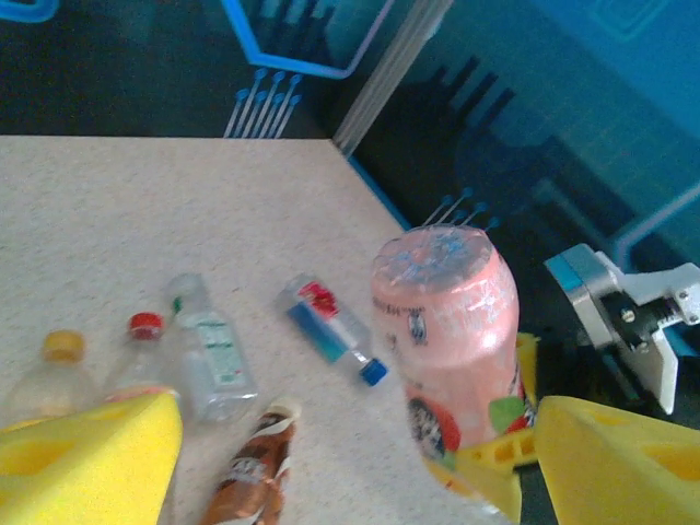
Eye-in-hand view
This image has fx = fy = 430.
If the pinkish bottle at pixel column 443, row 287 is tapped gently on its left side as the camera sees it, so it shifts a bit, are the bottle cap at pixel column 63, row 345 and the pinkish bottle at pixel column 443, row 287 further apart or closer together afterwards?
further apart
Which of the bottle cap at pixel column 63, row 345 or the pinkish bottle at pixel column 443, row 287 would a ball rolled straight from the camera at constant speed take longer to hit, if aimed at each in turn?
the bottle cap
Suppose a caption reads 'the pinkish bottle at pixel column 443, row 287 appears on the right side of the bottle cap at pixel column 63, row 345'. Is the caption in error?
no
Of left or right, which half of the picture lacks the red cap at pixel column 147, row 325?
right
